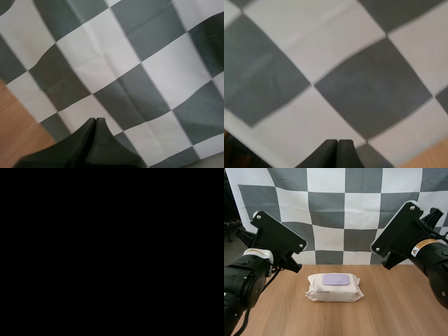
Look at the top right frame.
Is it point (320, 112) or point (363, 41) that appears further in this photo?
point (320, 112)

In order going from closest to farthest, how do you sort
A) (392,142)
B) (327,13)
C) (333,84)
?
(327,13), (333,84), (392,142)

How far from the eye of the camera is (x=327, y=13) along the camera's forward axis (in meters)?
0.42

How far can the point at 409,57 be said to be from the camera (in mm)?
445

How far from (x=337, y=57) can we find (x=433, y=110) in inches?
9.51

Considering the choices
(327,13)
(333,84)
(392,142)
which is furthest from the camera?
(392,142)

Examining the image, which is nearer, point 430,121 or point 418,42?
point 418,42

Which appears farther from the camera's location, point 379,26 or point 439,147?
point 439,147

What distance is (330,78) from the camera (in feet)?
1.52

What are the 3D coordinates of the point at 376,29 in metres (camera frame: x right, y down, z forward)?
(0.077, -0.101, 0.426)

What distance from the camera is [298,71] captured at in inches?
18.03

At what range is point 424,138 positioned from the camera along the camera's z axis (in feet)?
1.67

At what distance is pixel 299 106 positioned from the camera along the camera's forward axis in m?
0.48

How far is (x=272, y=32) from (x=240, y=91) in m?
0.14

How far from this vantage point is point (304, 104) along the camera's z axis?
1.585ft

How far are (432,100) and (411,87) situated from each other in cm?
6.0

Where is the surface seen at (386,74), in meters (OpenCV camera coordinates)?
(0.102, -0.020, 0.457)

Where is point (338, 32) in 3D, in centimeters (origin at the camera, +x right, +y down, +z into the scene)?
(0.6, -9.5, 42.9)

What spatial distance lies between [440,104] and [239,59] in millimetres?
418

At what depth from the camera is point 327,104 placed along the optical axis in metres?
0.48

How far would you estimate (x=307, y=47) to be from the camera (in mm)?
440

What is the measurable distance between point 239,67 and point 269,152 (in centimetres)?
19.9

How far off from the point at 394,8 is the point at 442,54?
0.14 meters
